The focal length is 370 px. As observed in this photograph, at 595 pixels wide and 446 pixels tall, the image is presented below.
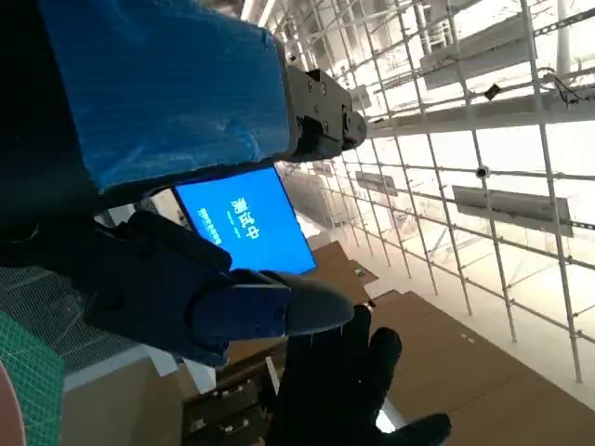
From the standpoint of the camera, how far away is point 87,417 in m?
1.855

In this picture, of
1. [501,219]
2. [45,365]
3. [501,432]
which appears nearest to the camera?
[45,365]

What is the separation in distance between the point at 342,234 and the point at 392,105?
242.9 cm

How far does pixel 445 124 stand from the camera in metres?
3.082

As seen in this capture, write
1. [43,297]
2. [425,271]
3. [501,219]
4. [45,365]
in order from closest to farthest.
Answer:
[45,365] < [43,297] < [501,219] < [425,271]

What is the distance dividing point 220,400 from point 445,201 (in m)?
2.802

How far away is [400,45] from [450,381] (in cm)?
287.8

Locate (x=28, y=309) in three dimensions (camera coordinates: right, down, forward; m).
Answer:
(-0.967, 0.305, 1.302)

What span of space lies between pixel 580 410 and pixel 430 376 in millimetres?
831

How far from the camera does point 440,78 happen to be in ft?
9.879

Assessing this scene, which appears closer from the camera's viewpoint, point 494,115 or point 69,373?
point 69,373

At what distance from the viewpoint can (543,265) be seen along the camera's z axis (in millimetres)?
2901

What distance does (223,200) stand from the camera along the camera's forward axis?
4.155 feet

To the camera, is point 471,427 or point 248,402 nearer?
point 471,427

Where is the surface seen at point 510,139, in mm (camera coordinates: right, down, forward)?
(1561, -623, 2631)

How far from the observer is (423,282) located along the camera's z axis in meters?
4.493

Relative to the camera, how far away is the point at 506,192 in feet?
9.367

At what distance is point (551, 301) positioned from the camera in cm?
287.2

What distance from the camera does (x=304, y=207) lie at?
558.9 centimetres

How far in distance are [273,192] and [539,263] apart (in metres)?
2.651

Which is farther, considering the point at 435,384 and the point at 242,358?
the point at 242,358

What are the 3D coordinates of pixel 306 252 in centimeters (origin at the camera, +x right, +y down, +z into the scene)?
(3.7, 10.0, 136.5)

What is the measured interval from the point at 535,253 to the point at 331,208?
10.138ft
